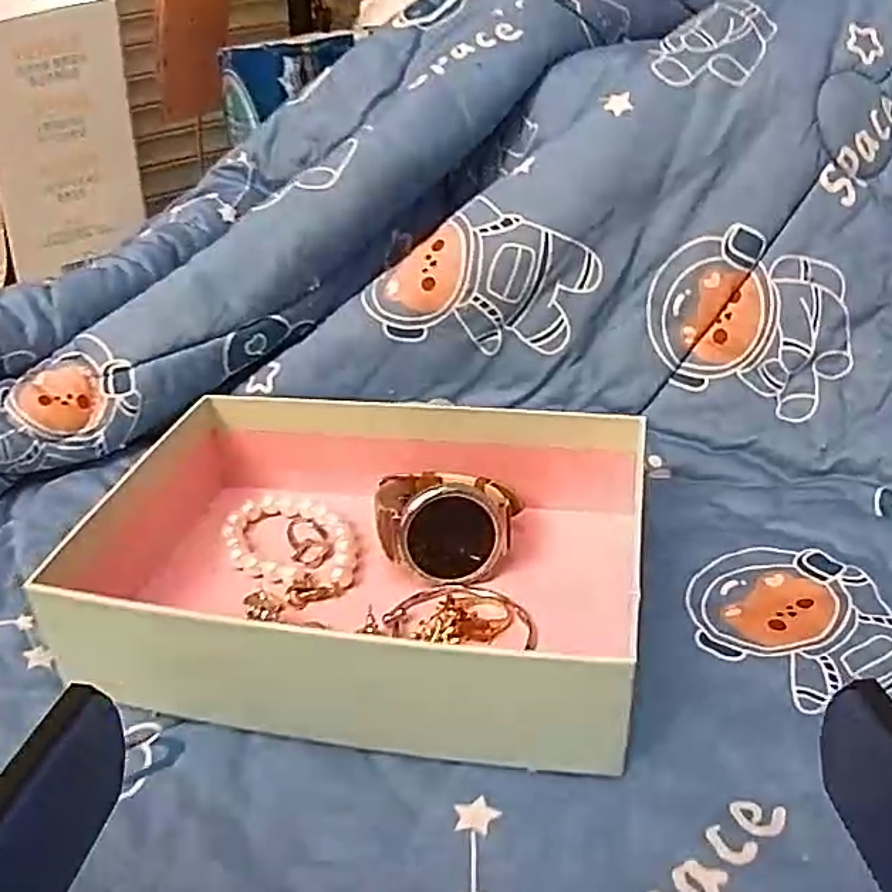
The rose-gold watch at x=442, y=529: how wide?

About 5.1 centimetres.

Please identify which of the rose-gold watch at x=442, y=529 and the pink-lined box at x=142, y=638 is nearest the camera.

The pink-lined box.

